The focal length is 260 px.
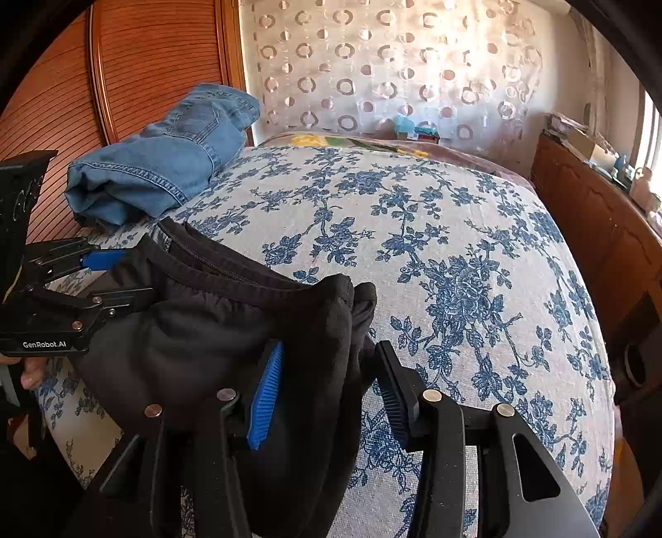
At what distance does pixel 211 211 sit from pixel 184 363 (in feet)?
0.58

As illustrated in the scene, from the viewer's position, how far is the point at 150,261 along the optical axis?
0.483 ft

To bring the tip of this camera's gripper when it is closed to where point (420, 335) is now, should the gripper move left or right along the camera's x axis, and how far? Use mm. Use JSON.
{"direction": "right", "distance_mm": 50}

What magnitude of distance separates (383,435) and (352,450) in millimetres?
19

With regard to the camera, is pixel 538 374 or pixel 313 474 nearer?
pixel 313 474

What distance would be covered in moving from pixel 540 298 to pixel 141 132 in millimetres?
535

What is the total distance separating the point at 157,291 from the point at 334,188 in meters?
0.19

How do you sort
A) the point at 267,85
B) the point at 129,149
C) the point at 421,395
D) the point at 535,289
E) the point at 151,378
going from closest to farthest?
the point at 421,395
the point at 151,378
the point at 535,289
the point at 129,149
the point at 267,85

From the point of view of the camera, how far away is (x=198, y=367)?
0.370ft

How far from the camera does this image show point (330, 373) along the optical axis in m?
0.10

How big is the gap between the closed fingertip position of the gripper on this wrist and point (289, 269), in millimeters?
71

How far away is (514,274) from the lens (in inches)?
6.42

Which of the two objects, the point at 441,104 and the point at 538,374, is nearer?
the point at 538,374

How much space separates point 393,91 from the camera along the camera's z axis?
1470mm

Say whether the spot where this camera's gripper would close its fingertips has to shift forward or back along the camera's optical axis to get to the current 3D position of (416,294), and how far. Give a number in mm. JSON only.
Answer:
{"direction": "forward", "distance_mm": 27}

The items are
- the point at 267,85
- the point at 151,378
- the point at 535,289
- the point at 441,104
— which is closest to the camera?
the point at 151,378

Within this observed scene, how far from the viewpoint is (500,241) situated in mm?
190

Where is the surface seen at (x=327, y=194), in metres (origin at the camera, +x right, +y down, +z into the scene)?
(-0.003, -0.087, 0.245)

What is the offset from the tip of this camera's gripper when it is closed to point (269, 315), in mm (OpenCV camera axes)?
(-33, -18, 2)

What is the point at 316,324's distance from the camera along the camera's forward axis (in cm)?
11.4

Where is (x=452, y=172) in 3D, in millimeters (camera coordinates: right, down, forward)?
(161, -143, 286)

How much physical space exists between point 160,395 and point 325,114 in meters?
2.18

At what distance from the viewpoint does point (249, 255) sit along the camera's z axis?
0.19 metres

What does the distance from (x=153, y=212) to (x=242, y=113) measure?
0.20 metres

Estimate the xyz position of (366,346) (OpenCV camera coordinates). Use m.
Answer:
(0.017, 0.031, 0.118)

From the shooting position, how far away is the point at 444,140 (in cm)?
159.5
